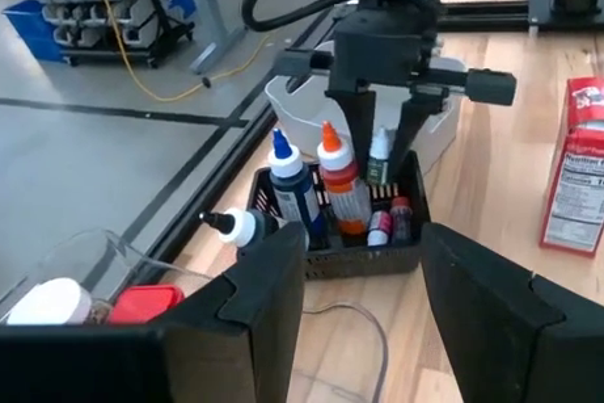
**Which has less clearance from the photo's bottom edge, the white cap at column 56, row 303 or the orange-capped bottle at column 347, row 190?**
the white cap

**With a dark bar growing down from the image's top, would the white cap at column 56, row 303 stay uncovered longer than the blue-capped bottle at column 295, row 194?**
yes

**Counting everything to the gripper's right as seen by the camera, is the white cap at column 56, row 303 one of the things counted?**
no

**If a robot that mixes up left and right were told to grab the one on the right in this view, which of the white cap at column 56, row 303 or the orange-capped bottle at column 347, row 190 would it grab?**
the white cap

